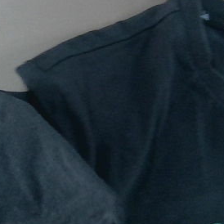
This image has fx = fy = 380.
**What's the range from the camera to the surface at (184, 162)?**
0.254 m

**What distance is the surface at (210, 223) from the camera at?**
0.247 m

**Of the surface at (17, 145) and the surface at (127, 113), which one is farther from the camera?**
The surface at (127, 113)

**Could you check which is nearer to the camera, the surface at (204, 161) or the surface at (39, 200)?**
The surface at (39, 200)

**Depth to the surface at (199, 104), please.**
0.263 m

**Estimate the true distance between the surface at (204, 161) and the surface at (199, 104).**
0.039 m

**How much distance lies between the surface at (127, 113) and the surface at (39, 200), point to point?**
0.084 m

